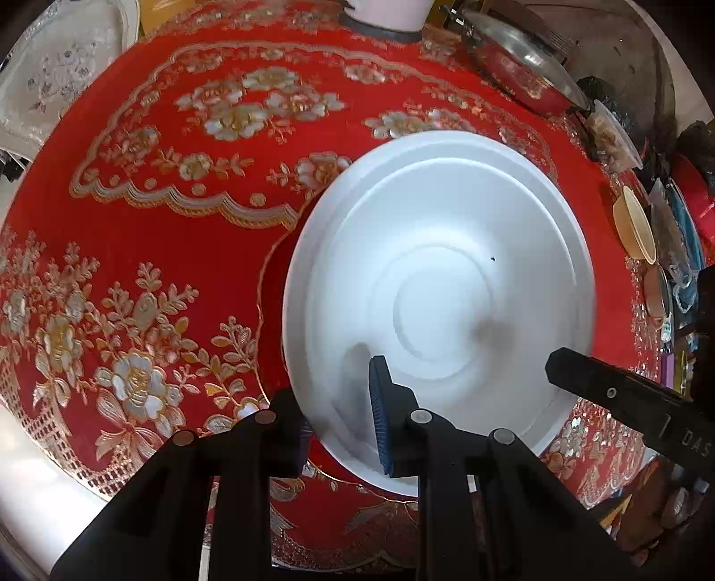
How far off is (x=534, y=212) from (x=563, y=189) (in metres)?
0.27

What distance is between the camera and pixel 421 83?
254 mm

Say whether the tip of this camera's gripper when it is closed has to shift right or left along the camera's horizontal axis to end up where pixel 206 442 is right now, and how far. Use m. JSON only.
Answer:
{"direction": "left", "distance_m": 0.040}

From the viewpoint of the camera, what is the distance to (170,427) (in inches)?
5.70

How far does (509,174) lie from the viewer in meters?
0.10

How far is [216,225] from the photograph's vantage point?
18.0 cm

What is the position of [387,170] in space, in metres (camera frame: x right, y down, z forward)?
(0.016, -0.045, 0.094)

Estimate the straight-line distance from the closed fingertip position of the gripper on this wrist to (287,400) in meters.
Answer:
0.05

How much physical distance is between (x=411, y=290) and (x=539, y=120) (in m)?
0.43

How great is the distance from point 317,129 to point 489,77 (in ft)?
1.08

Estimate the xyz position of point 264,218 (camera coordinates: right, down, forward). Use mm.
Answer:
(-57, -54, 186)

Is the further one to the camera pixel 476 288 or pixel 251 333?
pixel 251 333

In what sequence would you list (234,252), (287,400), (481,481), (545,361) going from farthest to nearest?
(234,252)
(545,361)
(287,400)
(481,481)

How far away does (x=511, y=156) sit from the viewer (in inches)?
3.77

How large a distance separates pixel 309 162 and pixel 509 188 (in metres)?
0.15

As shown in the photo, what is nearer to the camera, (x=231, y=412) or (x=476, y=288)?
(x=476, y=288)

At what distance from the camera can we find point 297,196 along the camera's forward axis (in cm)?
19.4

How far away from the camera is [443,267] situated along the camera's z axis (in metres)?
0.13

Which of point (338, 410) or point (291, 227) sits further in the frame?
point (291, 227)

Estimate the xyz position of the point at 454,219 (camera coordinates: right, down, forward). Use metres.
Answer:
(0.054, -0.037, 0.125)

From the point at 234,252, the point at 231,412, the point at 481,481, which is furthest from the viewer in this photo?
the point at 234,252

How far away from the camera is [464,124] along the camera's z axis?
0.813ft

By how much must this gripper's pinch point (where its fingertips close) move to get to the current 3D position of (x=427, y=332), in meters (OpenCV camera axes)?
(0.042, -0.015, 0.002)

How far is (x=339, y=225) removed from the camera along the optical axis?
0.09 metres

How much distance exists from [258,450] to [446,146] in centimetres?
12.5

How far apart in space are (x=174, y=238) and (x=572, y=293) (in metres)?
0.25

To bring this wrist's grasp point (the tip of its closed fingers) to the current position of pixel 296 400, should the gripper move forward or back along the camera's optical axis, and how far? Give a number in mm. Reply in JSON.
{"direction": "back", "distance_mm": 44}
